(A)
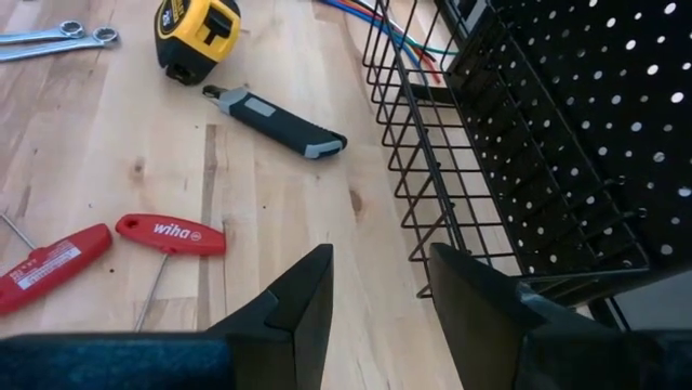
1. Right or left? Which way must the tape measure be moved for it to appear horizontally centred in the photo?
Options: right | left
right
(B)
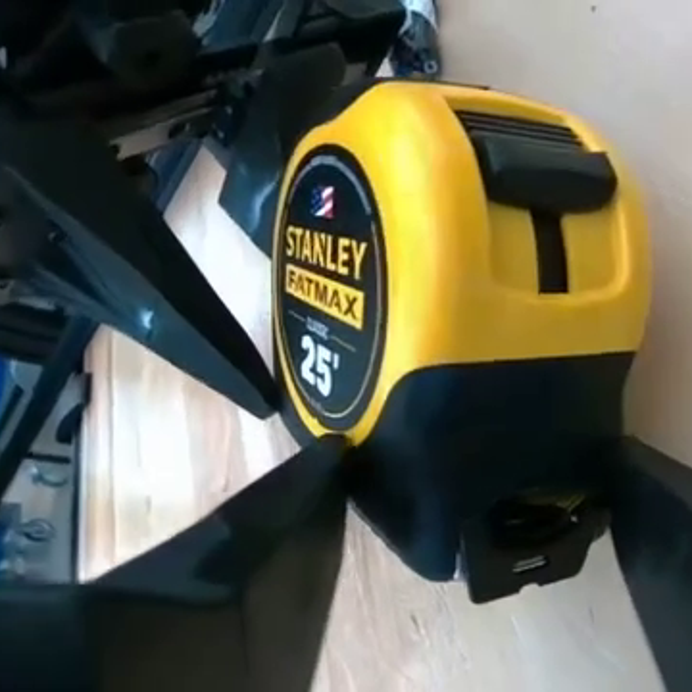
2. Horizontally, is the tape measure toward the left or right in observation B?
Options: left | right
right
